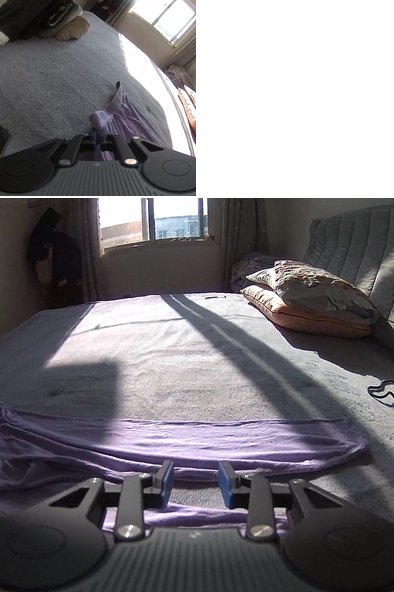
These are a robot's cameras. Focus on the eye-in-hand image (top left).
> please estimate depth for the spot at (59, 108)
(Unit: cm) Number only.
19.3
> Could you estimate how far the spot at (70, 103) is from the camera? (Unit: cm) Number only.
21.4
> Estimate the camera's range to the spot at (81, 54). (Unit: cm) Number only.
36.1
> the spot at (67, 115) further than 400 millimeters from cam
nope
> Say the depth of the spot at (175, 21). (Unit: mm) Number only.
1626
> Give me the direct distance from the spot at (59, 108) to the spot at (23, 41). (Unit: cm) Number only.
25.1
